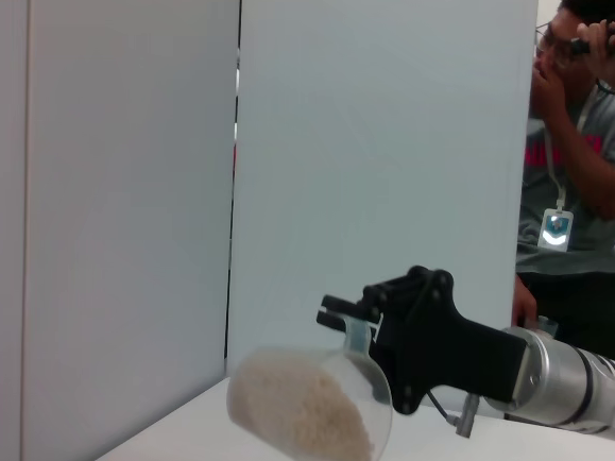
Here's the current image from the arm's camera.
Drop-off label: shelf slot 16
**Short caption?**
Robot gripper at work beside white panels

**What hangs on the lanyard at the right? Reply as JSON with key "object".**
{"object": "ID badge"}

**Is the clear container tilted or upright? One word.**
Tilted

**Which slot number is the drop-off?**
The drop-off is shelf slot 16.

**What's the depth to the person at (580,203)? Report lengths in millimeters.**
1378 millimeters.

